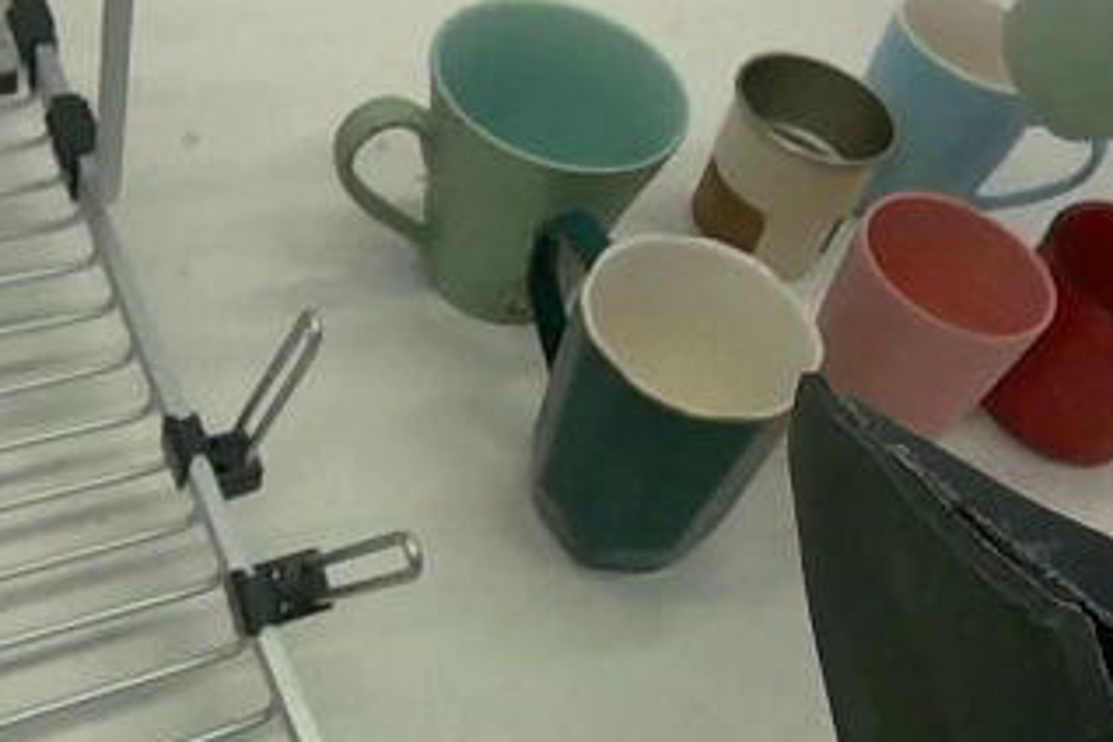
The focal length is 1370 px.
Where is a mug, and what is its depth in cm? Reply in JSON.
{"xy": [684, 351], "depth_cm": 49.0}
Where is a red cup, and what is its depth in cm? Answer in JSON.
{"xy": [1086, 397], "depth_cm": 56.9}
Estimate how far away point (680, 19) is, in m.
0.784
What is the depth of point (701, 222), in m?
0.650
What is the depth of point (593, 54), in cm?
58.0
